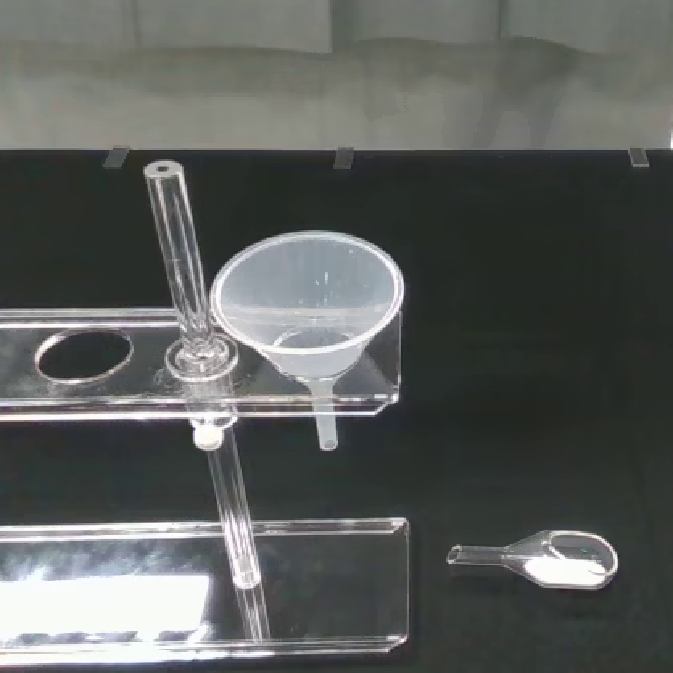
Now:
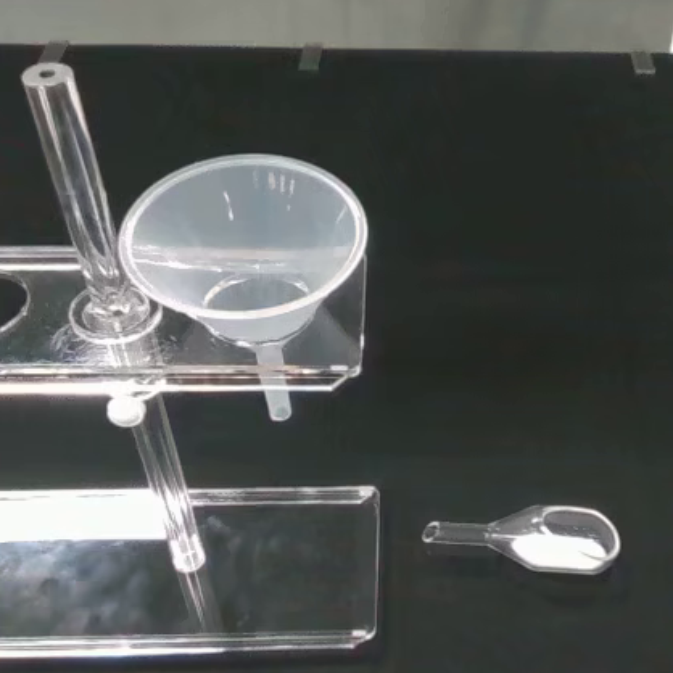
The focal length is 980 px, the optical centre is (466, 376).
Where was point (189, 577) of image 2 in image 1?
[245, 593]
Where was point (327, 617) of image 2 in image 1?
[365, 625]
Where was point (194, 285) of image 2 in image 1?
[265, 334]
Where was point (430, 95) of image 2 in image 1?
[450, 189]
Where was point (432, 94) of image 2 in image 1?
[452, 188]
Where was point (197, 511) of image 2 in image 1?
[255, 537]
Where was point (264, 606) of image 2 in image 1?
[312, 617]
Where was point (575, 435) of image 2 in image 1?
[579, 475]
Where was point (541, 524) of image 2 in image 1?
[550, 546]
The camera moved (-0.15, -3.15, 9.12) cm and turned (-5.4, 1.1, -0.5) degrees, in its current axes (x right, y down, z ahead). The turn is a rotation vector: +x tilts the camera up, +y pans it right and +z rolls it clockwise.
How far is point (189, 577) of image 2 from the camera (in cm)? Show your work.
Match in image 1: (245, 593)
Lens distortion: small
Without the rotation = (245, 593) rotated by (5.4, -1.1, 0.5) degrees = (227, 497)
Shift in y = 497 - 577 = -80 px
Pixels from centre = 497 - 376 = 121 px
Depth = (focal length * move down - pixels from centre * move ahead) / shift = (980 * (-3.15) - 121 * 9.12) / (-80) = (-3087 - 1103.52) / (-80) = -4190.52 / (-80) = 52.4 cm
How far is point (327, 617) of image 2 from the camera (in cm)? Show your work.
Match in image 1: (365, 625)
Lens distortion: small
Without the rotation = (365, 625) rotated by (5.4, -1.1, 0.5) degrees = (346, 528)
Shift in y = 528 - 617 = -89 px
Pixels from centre = 528 - 376 = 152 px
Depth = (focal length * move down - pixels from centre * move ahead) / shift = (980 * (-3.15) - 152 * 9.12) / (-89) = (-3087 - 1386.24) / (-89) = -4473.24 / (-89) = 50.3 cm
